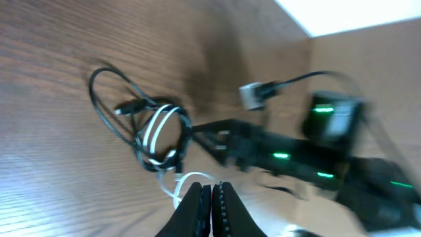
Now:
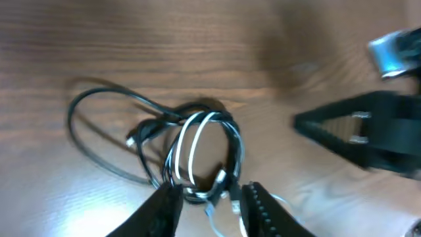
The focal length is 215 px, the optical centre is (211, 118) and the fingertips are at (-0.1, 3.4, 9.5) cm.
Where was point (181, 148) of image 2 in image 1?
[152, 127]
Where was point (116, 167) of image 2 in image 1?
[112, 125]
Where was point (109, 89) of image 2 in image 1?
[114, 71]
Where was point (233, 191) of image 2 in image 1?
[178, 166]
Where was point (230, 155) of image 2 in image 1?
[180, 141]
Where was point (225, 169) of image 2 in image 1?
[176, 149]
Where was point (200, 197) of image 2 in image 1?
[155, 165]
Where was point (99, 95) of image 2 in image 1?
[105, 72]
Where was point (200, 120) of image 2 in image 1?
[168, 110]
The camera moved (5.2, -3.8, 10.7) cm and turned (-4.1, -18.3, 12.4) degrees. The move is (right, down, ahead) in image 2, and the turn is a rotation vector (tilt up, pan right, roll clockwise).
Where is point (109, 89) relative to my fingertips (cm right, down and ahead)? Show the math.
In image 1: (114, 71)
Lens distortion: small
Corrected for the turn = (114, 71) rotated by (4.1, 18.3, -12.4) degrees = (179, 73)
Disparity in x = 179 - 109 = 70 px
Pixels from centre = 179 - 211 = -32 px
Depth = (focal length * move right - pixels from centre * move ahead) / disparity = (215 * 5.2 - (-32) * 10.7) / 70 = (1118 - (-342.4)) / 70 = 1460.4 / 70 = 20.9 cm
Right of the camera: about -10.1 cm
Down from the camera: about -2.9 cm
Offset = (right, down, depth) - fingertips = (-10.1, -2.9, 20.9) - (-0.1, 3.4, 9.5) = (-10.0, -6.3, 11.4) cm
Between the fingers? no
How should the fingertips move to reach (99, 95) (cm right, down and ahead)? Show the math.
In image 1: (105, 72)
Lens distortion: small
Corrected for the turn = (105, 72) rotated by (4.1, 18.3, -12.4) degrees = (172, 76)
Disparity in x = 172 - 99 = 73 px
Pixels from centre = 172 - 211 = -39 px
Depth = (focal length * move right - pixels from centre * move ahead) / disparity = (215 * 5.2 - (-39) * 10.7) / 73 = (1118 - (-417.3)) / 73 = 1535.3 / 73 = 21.0 cm
Right of the camera: about -11.1 cm
Down from the camera: about -2.3 cm
Offset = (right, down, depth) - fingertips = (-11.1, -2.3, 21.0) - (-0.1, 3.4, 9.5) = (-11.0, -5.7, 11.5) cm
Between the fingers? no
